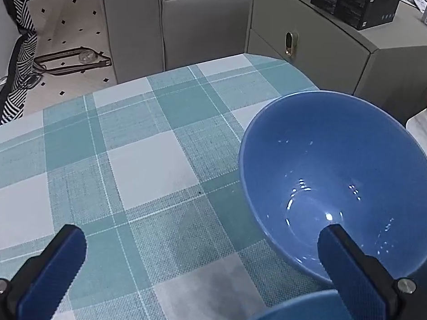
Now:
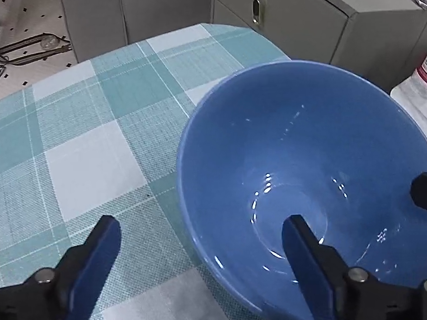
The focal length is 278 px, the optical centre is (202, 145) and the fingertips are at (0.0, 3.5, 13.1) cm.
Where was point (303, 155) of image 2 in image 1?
[328, 168]
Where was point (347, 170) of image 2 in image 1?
[362, 180]
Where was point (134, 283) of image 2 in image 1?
[185, 262]
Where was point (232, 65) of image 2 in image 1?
[270, 91]
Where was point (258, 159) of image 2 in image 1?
[292, 168]
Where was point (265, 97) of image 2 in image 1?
[302, 118]
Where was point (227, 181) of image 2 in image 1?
[270, 180]
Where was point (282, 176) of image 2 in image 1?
[310, 182]
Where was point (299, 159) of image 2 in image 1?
[324, 170]
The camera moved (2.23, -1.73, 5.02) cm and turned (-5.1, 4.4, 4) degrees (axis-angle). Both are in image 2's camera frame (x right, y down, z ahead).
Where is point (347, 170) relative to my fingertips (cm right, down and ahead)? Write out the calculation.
In image 1: (362, 180)
Lens distortion: significant, but it mostly cancels in the depth
With the camera's turn undone = (362, 180) rotated by (5.1, -4.4, -4) degrees = (335, 144)
Shift in y = 144 - 170 = -26 px
Pixels from centre = 144 - 145 = -1 px
Depth = (focal length × move down - pixels from centre × move ahead) / shift = (278 × (-1.73) - (-1) × 5.02) / (-26) = (-480.94 - (-5.02)) / (-26) = -475.92 / (-26) = 18.3 cm
Right of the camera ≈ 10.6 cm
Down from the camera ≈ 1.8 cm
From the fingertips = (right, down, depth) - fingertips = (10.6, 1.8, 18.3) - (0.0, 3.5, 13.1) = (10.6, -1.7, 5.2) cm
Would closing now pinch that exact spot? no
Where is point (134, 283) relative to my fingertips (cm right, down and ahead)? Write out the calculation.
In image 1: (185, 262)
Lens distortion: too large to triangulate
Depth by eye ≈ 17.5 cm
Right of the camera ≈ -4.8 cm
Down from the camera ≈ 9.7 cm
From the fingertips = (right, down, depth) - fingertips = (-4.8, 9.7, 17.5) - (0.0, 3.5, 13.1) = (-4.8, 6.2, 4.4) cm
Would closing now pinch that exact spot? no
